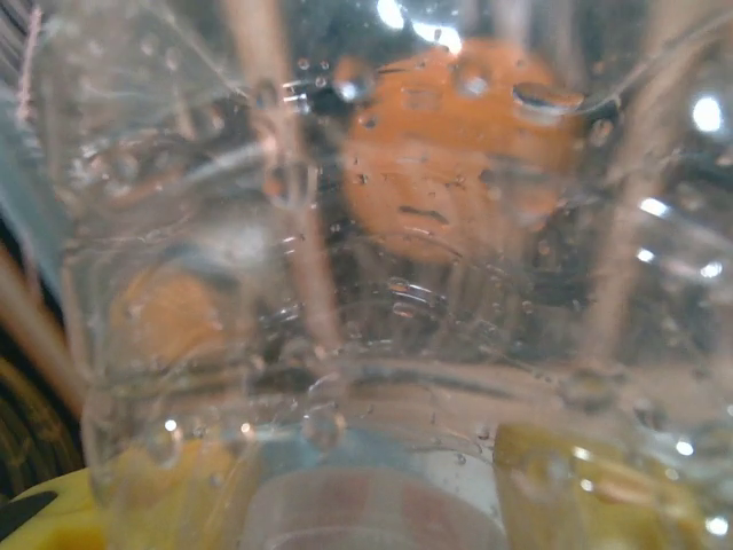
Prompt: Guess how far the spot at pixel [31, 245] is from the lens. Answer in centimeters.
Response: Depth: 45.6 cm.

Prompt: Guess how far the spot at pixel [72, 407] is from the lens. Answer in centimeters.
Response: Depth: 50.4 cm.

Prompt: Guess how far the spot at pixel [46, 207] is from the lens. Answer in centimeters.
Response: Depth: 45.7 cm.

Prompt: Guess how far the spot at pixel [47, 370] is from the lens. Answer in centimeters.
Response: Depth: 47.4 cm.

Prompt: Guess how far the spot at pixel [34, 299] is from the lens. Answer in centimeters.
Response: Depth: 46.3 cm.

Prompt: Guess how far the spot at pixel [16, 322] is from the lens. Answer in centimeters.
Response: Depth: 44.0 cm.

